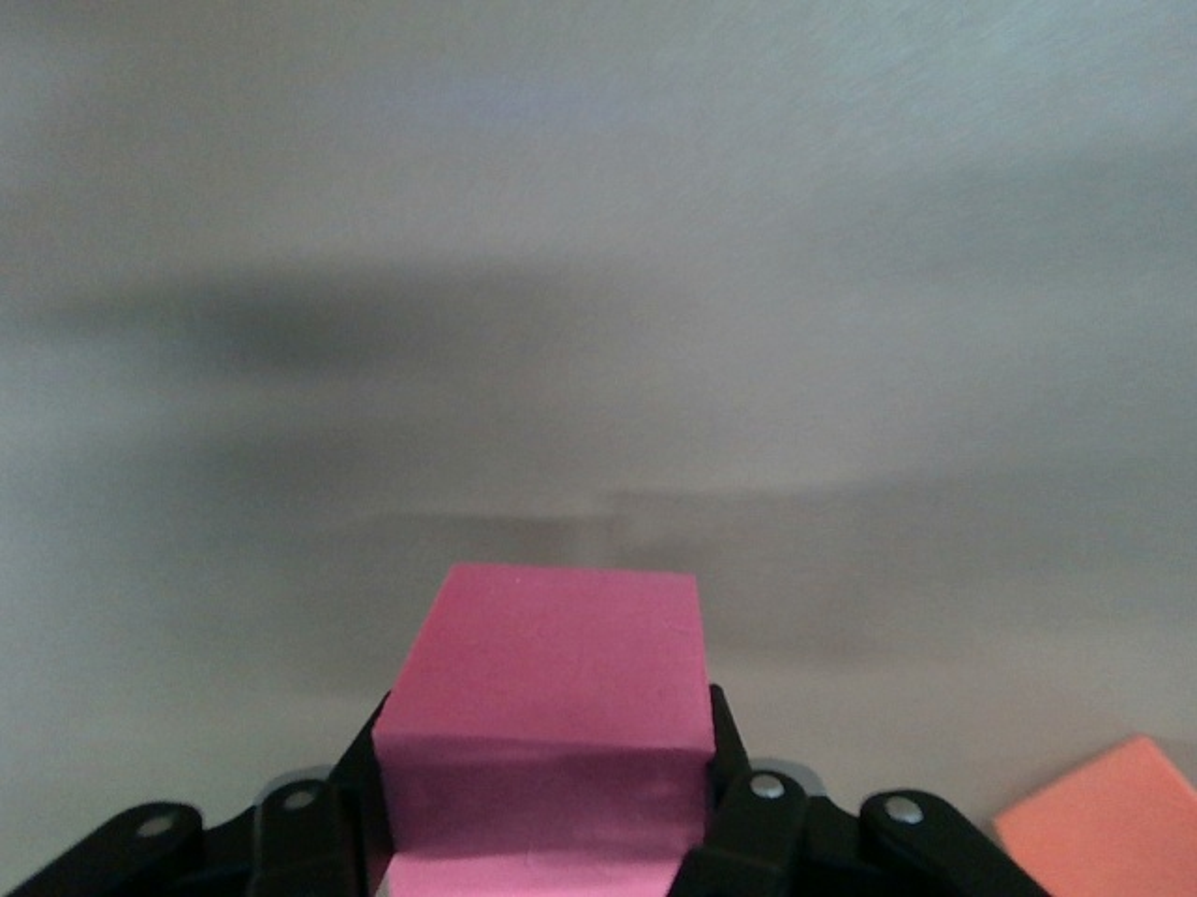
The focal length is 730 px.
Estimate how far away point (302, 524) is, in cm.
24.6
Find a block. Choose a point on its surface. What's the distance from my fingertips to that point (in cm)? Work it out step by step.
Where the fingertips would meet: pixel (555, 714), depth ≈ 16.4 cm
Block: pixel (547, 739), depth ≈ 11.4 cm
Ahead = object depth − fingertip depth = 11.4 − 16.4 = -5.0 cm
Right of the fingertips ≈ 0.2 cm
Down from the fingertips ≈ -1.4 cm
Straight-line distance = √(ahead² + right² + down²) = √((-5.0)² + 0.2² + (-1.4)²) = 5.2 cm
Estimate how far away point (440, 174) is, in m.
0.202
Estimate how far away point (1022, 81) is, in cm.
18.3
